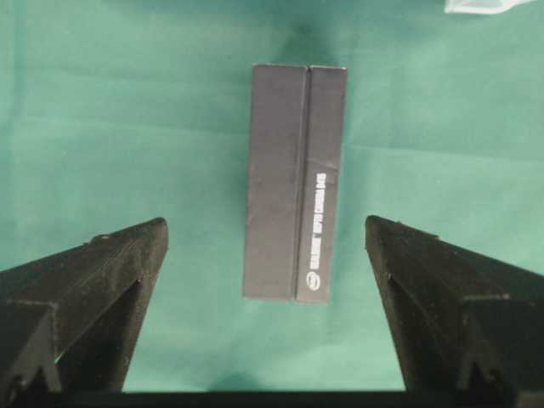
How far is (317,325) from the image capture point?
0.44m

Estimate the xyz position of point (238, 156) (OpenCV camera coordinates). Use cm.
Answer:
(-2.3, -4.1, 41.3)

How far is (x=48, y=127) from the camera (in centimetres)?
42.0

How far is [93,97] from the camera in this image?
41.2 centimetres

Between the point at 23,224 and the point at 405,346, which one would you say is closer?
the point at 405,346

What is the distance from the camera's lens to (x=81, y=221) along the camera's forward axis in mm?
436

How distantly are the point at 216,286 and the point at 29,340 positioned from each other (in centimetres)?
35.8

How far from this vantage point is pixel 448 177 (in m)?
0.40

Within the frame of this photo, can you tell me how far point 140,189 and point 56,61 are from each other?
0.11 m

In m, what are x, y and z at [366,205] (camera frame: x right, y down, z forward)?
(0.073, -0.004, 0.414)

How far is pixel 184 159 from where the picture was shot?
0.42m

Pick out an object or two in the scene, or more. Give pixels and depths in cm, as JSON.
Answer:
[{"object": "box", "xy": [293, 183], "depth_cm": 32.4}]

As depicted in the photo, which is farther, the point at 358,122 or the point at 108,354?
the point at 358,122

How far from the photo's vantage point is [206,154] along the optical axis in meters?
0.41

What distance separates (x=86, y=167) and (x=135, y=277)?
311mm

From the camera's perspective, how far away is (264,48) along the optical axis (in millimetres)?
394

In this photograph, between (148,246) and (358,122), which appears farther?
(358,122)

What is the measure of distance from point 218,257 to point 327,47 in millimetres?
177
